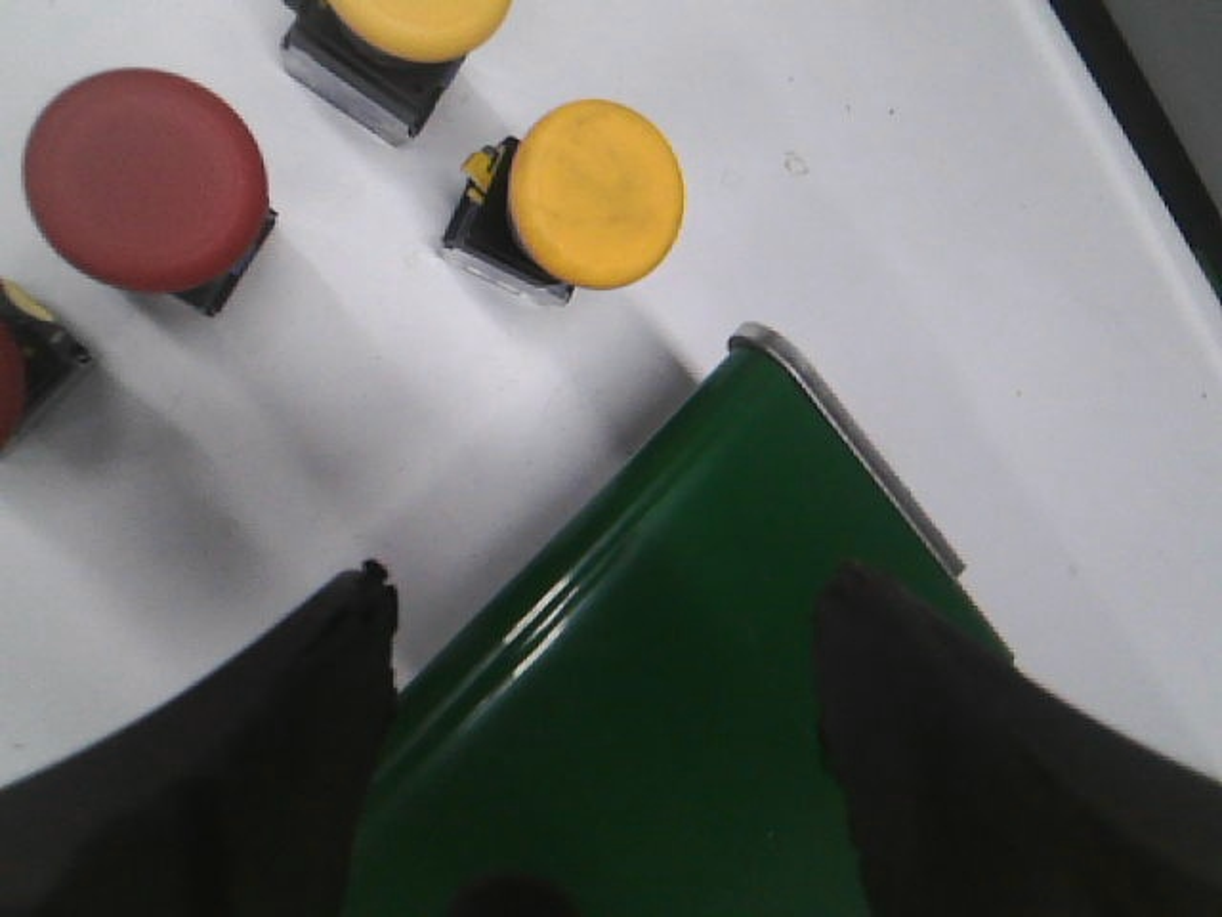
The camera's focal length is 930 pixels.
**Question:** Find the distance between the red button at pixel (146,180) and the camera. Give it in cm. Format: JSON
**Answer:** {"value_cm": 16.1}

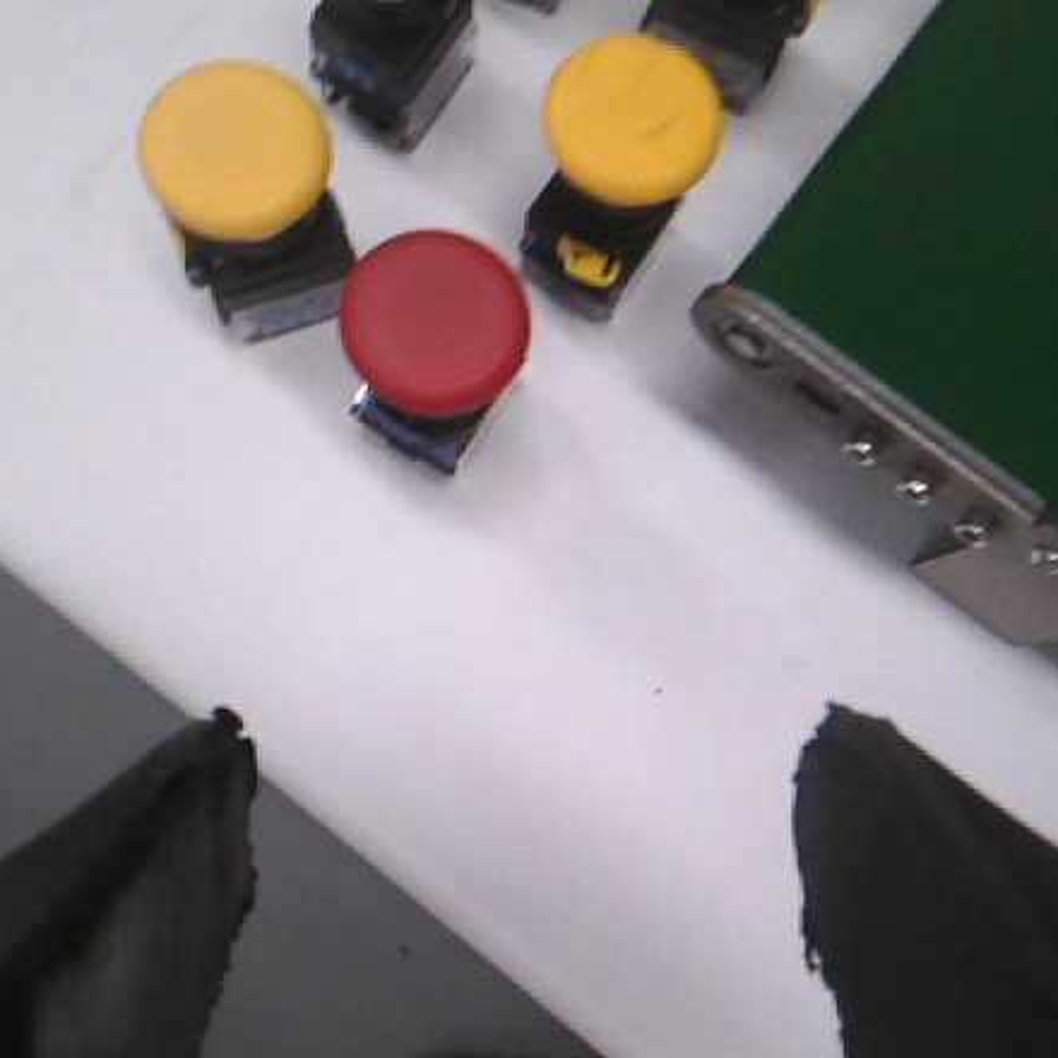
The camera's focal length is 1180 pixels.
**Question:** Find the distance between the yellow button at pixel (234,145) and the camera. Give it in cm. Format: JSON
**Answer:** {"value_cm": 23.5}

